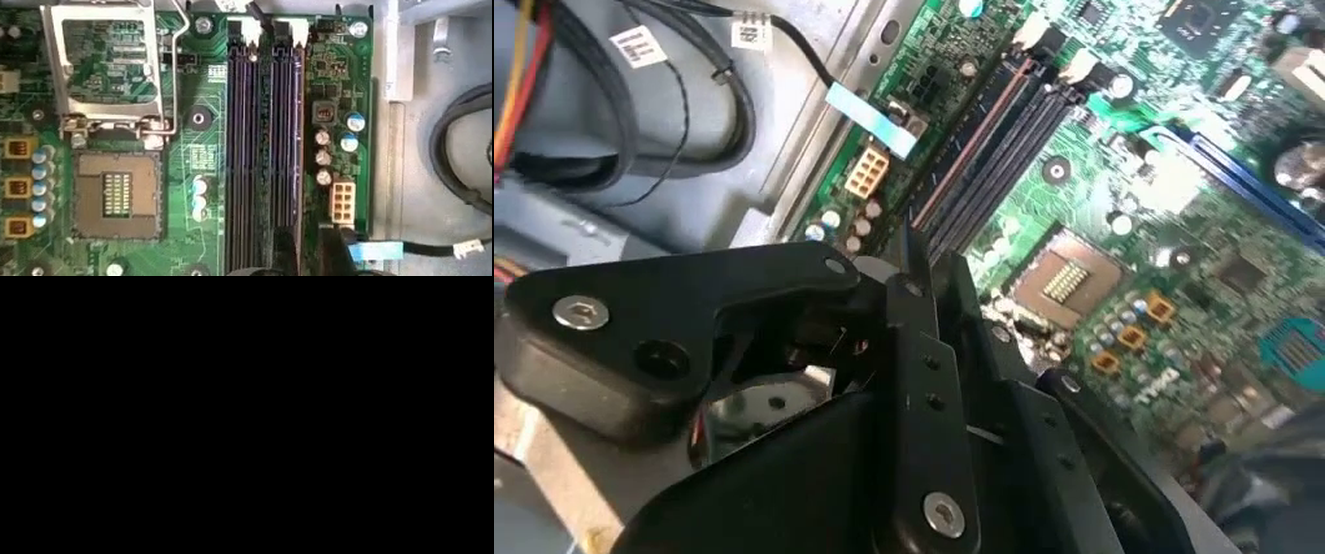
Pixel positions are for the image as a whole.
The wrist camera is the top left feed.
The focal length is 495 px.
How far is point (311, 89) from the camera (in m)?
0.230
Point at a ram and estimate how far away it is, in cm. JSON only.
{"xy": [281, 147], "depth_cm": 22.6}
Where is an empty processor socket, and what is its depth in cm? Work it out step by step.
Pixel: (117, 191)
Edge pixels: (75, 195), (160, 195)
Apparent span = 160 - 75 = 85 px
Real span ≈ 3.9 cm
Depth = focal length * real span / apparent span = 495 * 3.9 / 85 = 22.7 cm
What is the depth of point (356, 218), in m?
0.231
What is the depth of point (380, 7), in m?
0.240
